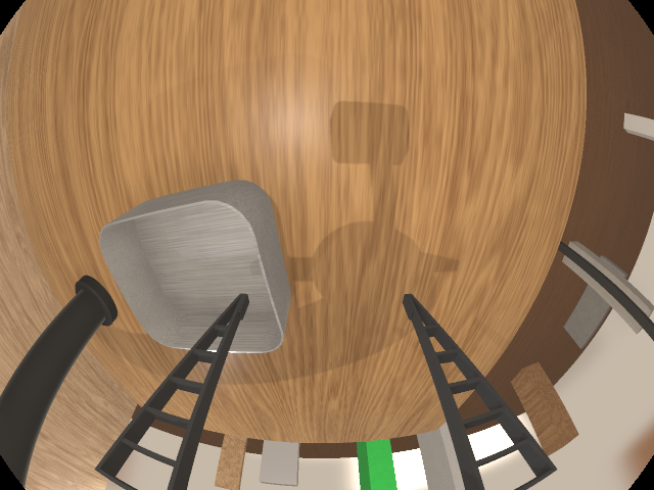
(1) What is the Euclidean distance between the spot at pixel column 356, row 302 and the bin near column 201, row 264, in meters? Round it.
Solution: about 0.17 m
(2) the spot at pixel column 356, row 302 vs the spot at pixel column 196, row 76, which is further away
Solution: the spot at pixel column 356, row 302
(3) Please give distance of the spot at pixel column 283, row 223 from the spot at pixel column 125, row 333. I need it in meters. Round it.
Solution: about 0.36 m
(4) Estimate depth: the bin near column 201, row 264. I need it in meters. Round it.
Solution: about 0.23 m
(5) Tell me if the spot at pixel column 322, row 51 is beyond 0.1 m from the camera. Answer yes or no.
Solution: yes
